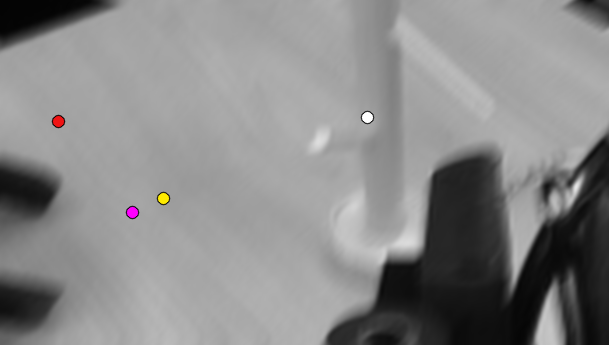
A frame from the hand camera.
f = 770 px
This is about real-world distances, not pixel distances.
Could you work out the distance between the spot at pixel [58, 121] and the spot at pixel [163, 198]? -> About 0.106 m.
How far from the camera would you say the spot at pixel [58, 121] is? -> I'd say 0.519 m.
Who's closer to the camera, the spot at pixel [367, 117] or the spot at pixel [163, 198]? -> Going with the spot at pixel [367, 117].
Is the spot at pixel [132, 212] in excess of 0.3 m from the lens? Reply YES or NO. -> YES.
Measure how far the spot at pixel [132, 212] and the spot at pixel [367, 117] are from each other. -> ~0.170 m
